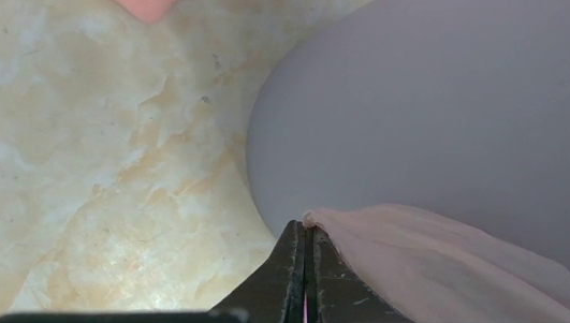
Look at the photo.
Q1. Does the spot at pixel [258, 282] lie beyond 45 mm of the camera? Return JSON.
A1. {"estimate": true}

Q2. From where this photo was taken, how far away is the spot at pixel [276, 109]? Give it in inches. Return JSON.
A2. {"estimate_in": 10.5}

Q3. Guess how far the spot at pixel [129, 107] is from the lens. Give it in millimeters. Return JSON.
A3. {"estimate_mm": 287}

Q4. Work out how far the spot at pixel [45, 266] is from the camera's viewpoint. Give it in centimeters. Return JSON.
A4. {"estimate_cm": 27.3}

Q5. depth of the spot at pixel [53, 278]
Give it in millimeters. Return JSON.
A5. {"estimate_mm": 276}

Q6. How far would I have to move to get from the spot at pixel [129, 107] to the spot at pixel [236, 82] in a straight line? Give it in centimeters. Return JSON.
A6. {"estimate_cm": 7.1}

